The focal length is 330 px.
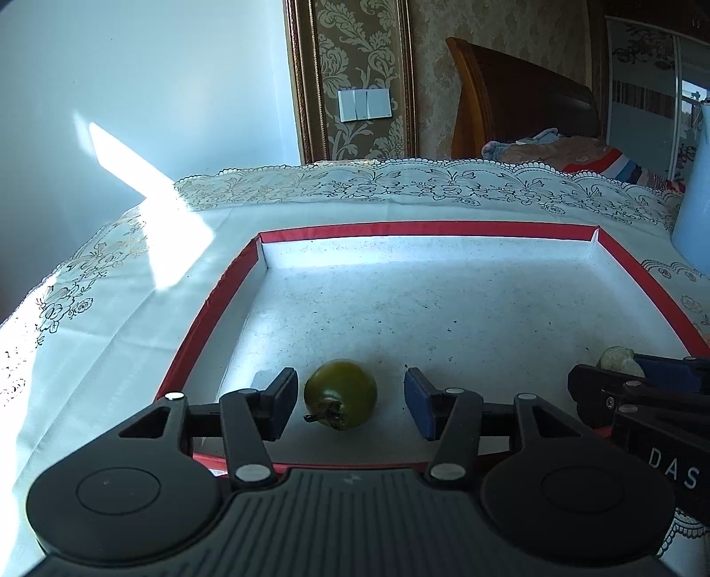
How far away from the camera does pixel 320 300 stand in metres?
0.241

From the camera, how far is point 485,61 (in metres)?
0.948

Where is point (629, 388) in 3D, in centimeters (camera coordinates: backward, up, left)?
(-9.2, -3.6, -10.9)

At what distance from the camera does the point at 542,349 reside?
7.18 inches

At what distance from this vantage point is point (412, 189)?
43.6 centimetres

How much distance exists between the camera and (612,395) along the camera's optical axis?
0.103 m

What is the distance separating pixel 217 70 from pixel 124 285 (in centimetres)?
62.1

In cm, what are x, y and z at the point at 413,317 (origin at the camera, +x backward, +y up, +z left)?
(-21.8, -1.4, -4.2)

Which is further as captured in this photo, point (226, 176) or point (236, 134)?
point (236, 134)

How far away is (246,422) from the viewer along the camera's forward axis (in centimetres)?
8.2

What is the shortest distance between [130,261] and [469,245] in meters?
0.368

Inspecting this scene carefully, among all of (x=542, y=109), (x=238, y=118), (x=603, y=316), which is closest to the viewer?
(x=603, y=316)

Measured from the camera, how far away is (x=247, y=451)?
0.223 feet

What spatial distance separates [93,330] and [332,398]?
23.8 centimetres

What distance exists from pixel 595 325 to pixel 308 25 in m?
0.848

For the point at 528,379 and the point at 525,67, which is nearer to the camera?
the point at 528,379

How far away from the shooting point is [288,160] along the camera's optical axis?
803 millimetres

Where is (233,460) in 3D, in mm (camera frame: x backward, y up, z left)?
(-64, -36, 26)

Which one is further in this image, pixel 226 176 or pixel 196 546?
pixel 226 176

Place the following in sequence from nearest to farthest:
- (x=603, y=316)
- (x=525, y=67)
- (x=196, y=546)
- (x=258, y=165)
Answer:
(x=196, y=546), (x=603, y=316), (x=258, y=165), (x=525, y=67)

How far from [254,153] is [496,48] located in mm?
1167

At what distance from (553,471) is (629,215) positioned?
51.4cm

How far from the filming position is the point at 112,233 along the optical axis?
42.6cm
